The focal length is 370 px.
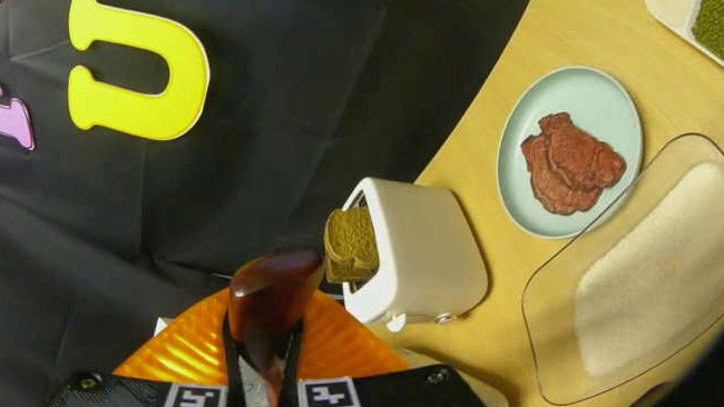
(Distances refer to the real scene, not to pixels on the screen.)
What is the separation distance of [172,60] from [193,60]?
0.040 meters

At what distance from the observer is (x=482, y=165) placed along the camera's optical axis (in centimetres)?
53.2

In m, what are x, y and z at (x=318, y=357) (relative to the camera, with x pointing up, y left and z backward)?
(-0.049, 0.009, -0.091)

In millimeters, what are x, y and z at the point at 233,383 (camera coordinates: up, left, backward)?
(-52, 26, -74)

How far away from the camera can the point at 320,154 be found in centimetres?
67.9

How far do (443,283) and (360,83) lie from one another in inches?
15.07

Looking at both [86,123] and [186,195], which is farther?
[186,195]

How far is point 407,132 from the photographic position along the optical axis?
2.156ft

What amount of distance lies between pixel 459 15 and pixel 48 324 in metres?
1.482

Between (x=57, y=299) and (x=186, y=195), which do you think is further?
(x=57, y=299)

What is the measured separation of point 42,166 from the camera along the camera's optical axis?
62.4 centimetres

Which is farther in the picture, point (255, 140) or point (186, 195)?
point (186, 195)

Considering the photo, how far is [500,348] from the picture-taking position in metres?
0.424

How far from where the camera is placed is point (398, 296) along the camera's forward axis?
1.268 ft

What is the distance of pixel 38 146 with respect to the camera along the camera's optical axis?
0.583m

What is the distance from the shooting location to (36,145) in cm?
57.9

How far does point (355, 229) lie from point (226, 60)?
37.2 centimetres
